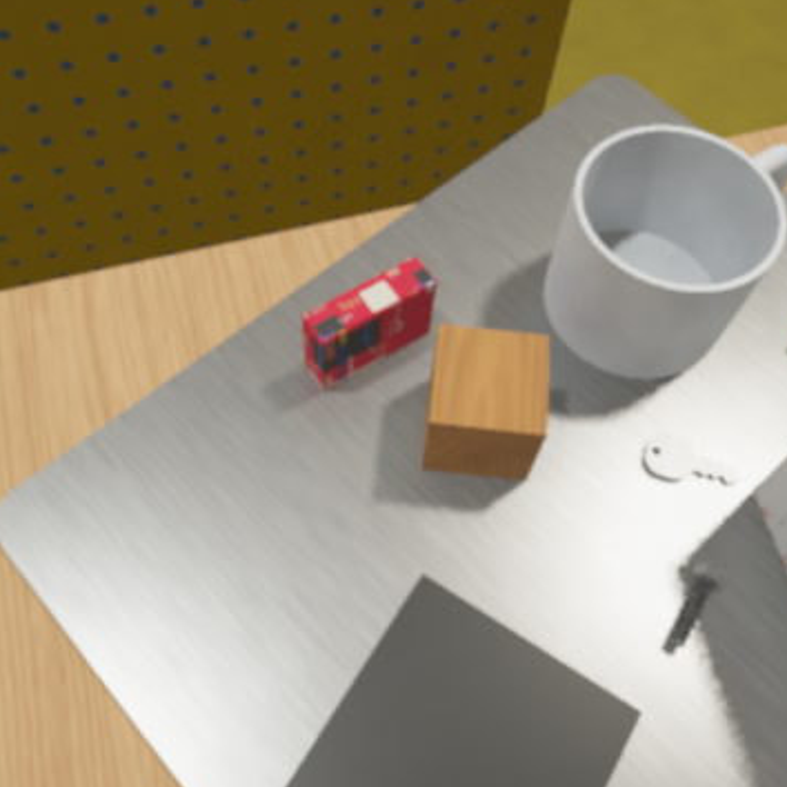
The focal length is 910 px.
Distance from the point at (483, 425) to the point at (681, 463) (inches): 3.6 inches
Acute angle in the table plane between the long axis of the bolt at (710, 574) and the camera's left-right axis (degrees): 58°
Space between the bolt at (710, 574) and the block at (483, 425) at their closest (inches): 2.7 inches
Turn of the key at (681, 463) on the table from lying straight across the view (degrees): 18°
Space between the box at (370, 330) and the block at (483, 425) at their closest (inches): 0.7 inches
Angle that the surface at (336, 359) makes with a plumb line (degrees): 0°
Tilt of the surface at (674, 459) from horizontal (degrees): 0°
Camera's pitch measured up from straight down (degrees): 29°
